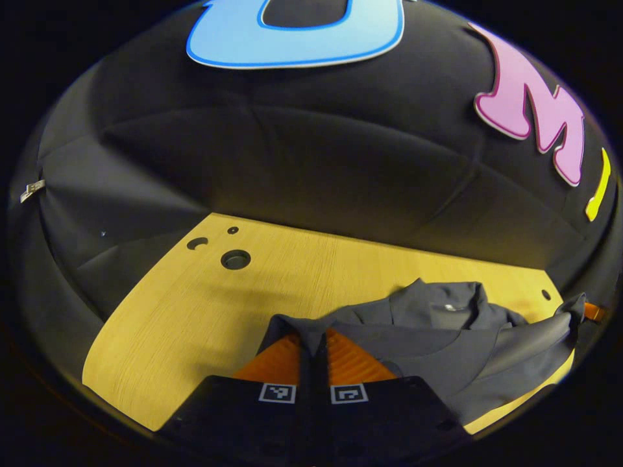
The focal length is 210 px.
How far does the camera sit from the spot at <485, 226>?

11.9 in

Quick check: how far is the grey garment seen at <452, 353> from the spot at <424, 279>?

6.7 in

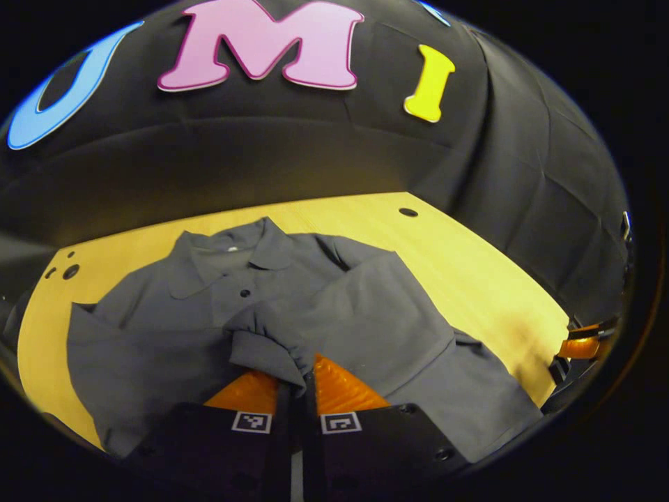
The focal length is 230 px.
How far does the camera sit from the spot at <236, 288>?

10.9 in

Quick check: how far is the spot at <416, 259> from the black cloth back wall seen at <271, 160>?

13.8 in

